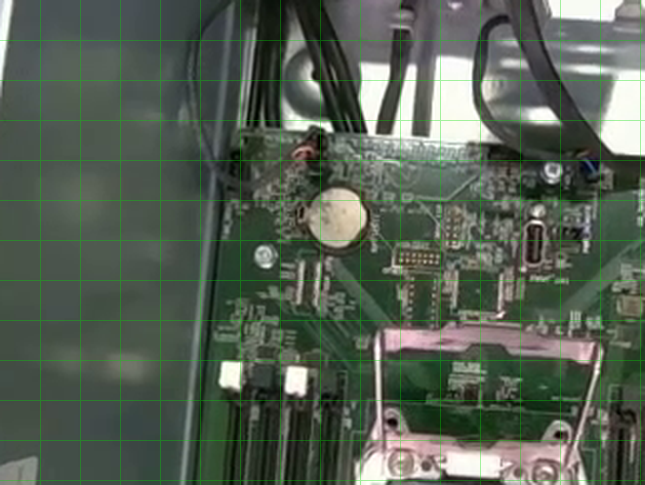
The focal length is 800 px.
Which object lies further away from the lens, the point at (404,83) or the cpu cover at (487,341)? the point at (404,83)
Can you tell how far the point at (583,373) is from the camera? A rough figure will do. 251 mm
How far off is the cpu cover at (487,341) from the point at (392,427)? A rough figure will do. 42 mm
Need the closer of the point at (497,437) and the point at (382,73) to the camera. the point at (497,437)
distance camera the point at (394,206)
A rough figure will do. 270 mm
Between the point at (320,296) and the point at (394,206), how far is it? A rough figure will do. 39 mm
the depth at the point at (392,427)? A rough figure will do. 258 mm
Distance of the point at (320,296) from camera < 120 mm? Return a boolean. false
